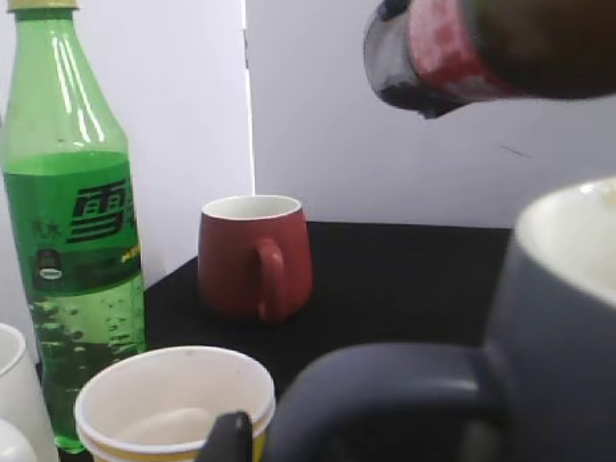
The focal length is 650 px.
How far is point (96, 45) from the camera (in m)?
0.494
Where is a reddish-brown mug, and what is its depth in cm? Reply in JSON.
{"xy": [254, 262], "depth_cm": 47.1}
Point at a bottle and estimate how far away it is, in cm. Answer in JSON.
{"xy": [63, 140], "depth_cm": 29.8}
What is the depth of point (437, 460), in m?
0.328
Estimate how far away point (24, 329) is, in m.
0.446
